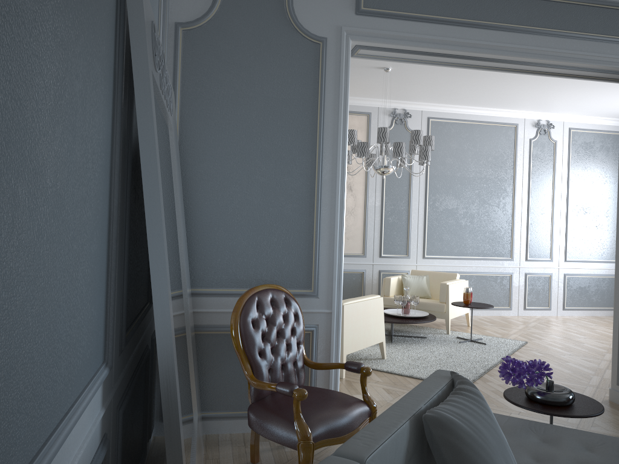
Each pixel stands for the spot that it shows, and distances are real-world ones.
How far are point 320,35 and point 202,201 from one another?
1.12m

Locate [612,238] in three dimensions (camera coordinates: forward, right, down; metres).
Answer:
(7.48, 4.23, 0.23)

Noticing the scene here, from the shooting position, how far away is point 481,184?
7.10 m

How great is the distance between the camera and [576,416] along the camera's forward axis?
2.21 m

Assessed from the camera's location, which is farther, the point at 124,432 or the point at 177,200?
the point at 177,200

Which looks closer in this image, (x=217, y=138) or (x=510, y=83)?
(x=217, y=138)

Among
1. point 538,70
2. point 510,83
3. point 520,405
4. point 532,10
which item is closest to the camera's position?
point 520,405

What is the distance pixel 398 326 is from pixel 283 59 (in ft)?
13.0

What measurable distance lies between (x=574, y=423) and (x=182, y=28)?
321cm

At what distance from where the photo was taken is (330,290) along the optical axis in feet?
9.81

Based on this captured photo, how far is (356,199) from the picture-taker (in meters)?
6.79

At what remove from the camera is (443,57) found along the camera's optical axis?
10.7 ft

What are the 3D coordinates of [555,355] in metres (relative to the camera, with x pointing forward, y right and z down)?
(4.98, 2.28, 1.24)

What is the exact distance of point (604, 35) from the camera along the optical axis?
3301 millimetres

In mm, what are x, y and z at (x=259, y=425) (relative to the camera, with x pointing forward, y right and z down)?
(2372, -221, 896)

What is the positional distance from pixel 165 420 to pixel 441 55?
2639 millimetres

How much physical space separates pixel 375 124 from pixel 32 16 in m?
6.29

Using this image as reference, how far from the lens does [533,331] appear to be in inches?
240

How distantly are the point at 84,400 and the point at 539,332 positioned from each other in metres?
5.92

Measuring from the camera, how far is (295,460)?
102 inches

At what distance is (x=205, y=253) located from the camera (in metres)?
2.86

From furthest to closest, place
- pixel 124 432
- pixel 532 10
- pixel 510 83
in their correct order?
pixel 510 83, pixel 532 10, pixel 124 432

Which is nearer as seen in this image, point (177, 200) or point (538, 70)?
point (177, 200)
